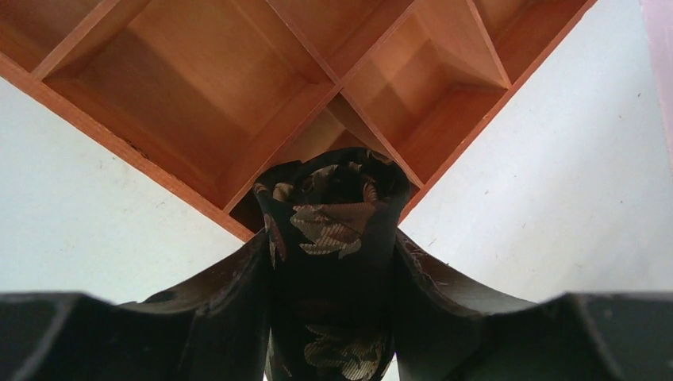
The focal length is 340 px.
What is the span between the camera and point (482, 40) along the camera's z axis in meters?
0.20

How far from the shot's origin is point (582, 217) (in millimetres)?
384

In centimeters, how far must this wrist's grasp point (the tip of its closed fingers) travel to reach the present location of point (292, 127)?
5.9

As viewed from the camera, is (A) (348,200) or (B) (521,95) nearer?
(A) (348,200)

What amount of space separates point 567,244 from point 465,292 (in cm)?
39.6

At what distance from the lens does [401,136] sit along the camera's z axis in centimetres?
24.6

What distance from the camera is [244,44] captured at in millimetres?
187

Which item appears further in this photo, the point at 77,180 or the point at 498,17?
the point at 498,17

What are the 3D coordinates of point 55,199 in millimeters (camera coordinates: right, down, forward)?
(-147, 4, 175)

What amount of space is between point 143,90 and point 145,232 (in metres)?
0.08

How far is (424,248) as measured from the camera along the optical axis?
297 millimetres

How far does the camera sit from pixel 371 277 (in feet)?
0.35

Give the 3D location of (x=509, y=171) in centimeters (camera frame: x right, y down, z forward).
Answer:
(15.5, -1.8, 30.9)

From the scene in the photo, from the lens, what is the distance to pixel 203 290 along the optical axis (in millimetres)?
76

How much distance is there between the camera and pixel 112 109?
168mm

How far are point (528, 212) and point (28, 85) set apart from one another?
0.38 m

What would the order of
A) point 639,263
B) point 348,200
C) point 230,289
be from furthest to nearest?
point 639,263 → point 348,200 → point 230,289

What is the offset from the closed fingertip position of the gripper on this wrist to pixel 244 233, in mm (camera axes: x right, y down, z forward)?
(-46, 4, 25)

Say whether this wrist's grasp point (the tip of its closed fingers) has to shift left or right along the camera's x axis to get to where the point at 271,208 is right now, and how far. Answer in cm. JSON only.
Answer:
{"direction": "left", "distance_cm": 1.9}

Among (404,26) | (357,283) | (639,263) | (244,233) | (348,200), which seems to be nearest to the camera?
(357,283)

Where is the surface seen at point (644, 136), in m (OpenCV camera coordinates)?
(0.346, -0.062, 0.382)

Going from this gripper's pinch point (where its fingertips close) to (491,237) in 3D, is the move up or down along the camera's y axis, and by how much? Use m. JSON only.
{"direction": "down", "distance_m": 0.027}

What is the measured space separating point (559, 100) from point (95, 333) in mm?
364

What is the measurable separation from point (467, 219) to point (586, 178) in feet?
0.54

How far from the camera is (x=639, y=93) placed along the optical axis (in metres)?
0.35

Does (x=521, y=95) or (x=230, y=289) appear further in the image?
(x=521, y=95)

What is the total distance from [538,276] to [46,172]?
44.8 cm
